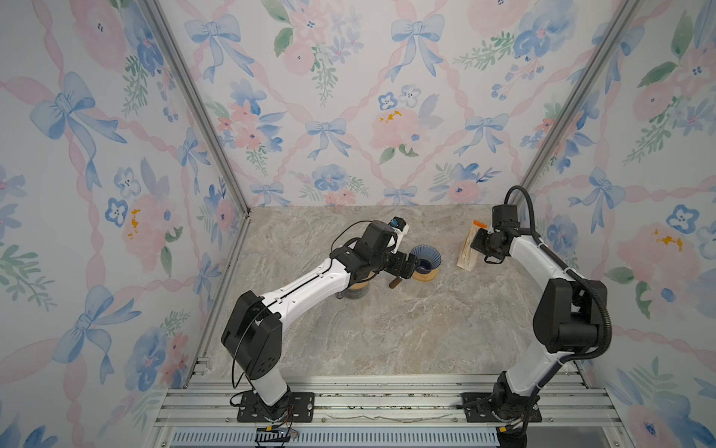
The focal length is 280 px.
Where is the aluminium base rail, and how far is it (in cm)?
(349, 412), 74.8 cm
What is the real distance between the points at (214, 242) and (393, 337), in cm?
73.2
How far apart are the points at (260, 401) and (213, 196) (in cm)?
73.6
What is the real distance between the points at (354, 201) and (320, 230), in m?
0.21
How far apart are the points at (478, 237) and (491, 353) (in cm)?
35.7
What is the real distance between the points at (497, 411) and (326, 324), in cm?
52.8
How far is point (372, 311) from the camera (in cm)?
93.4
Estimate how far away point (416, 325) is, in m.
0.91
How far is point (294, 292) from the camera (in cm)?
50.0
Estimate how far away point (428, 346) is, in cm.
86.0
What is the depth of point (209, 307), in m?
0.98
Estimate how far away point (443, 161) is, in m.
1.09
